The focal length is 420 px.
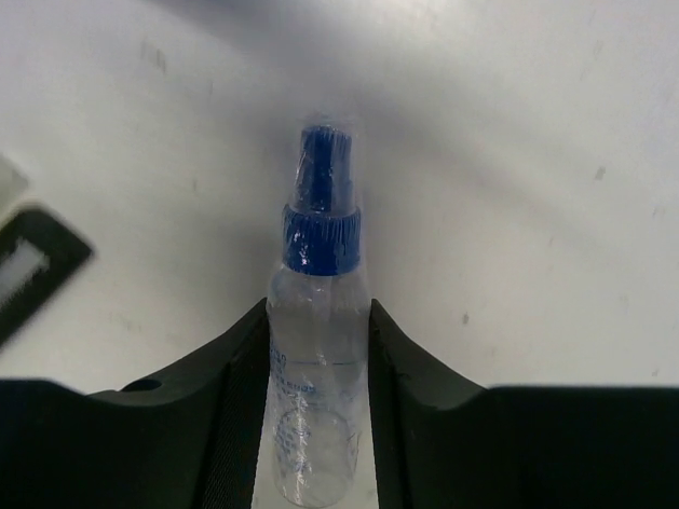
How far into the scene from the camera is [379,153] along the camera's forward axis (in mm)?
129

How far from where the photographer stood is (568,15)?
113mm

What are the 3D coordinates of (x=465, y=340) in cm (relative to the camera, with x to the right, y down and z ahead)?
(4.9, 3.4, 16.5)

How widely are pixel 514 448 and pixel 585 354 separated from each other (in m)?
0.17

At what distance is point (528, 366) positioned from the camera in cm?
17.3

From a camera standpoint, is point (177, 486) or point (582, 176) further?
point (582, 176)

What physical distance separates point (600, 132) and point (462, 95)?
4.6cm

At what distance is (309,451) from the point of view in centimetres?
15.5

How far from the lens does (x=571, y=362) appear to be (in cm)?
17.3

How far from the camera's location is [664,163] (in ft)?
0.44

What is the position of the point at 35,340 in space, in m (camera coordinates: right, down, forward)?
(-0.114, 0.032, 0.156)

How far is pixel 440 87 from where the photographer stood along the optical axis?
0.12 metres

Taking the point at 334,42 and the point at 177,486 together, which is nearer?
the point at 177,486

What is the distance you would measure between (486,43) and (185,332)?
13.7 centimetres

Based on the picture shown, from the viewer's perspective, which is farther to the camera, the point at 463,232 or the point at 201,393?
the point at 463,232

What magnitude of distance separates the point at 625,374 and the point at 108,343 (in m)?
0.21

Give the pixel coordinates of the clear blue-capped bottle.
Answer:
(316, 320)

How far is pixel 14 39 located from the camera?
11.0 cm
